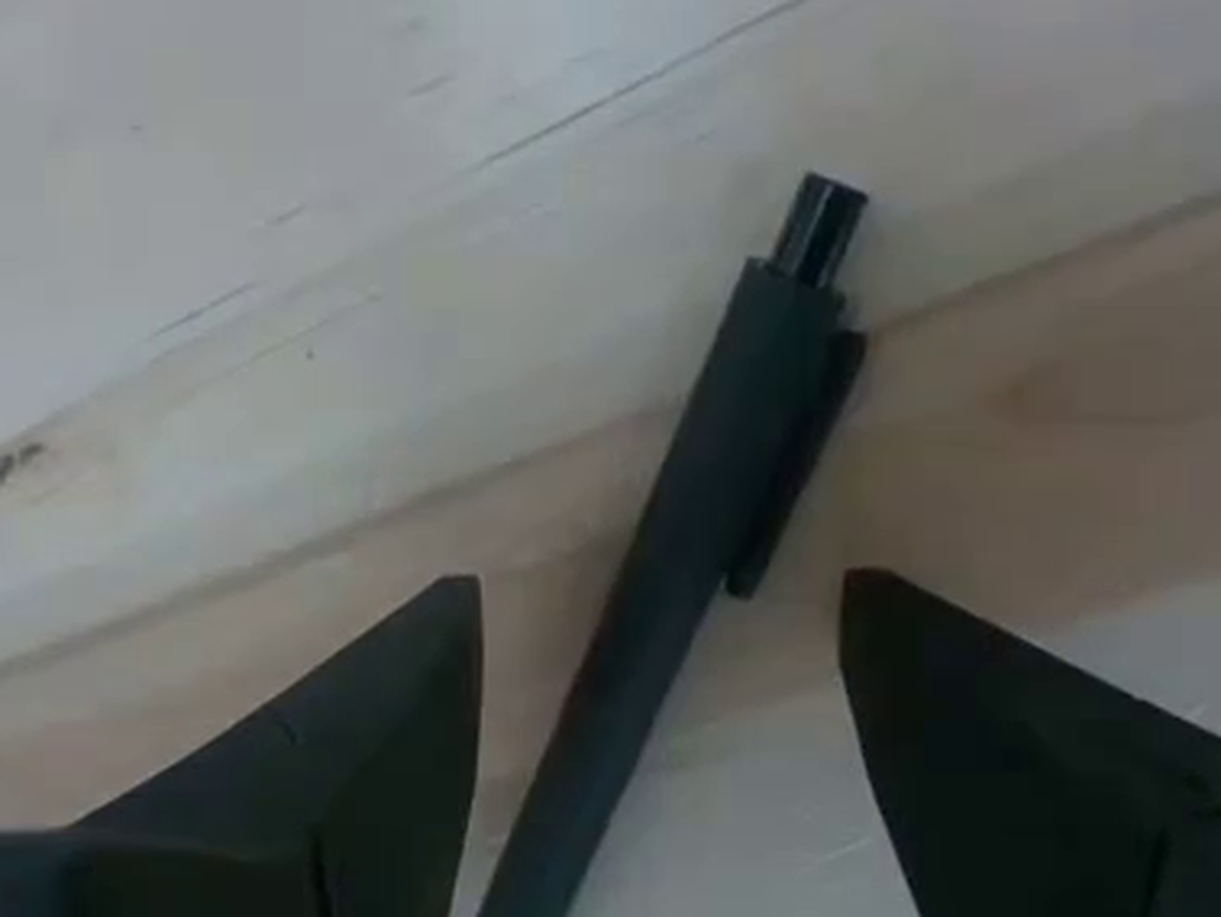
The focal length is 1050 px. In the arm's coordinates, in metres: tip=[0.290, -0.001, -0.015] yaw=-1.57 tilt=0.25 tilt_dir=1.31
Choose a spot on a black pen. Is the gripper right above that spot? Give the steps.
Black pen: pixel (676, 569)
Where the gripper would land: (669, 606)
Offset right in the image ~ 0.000 m
Offset up in the image ~ 0.005 m
Image right, in the arm's axes = (cos(yaw), sin(yaw)) = (cos(-1.57), sin(-1.57)) = (0.001, -1.000)
Image up, in the arm's axes = (-sin(yaw), cos(yaw)) = (1.000, 0.001)
Move = offset right * image right + offset up * image up = 0.000 * (0.001, -1.000) + 0.005 * (1.000, 0.001) = (0.005, 0.000) m
Goal = tip + move = (0.290, -0.001) + (0.005, 0.000) = (0.295, -0.001) m
Distance to move = sqrt(0.005**2 + 0.000**2) = 0.005 m
Lined up (within 0.02 m)? 0.005 < 0.02, so yes
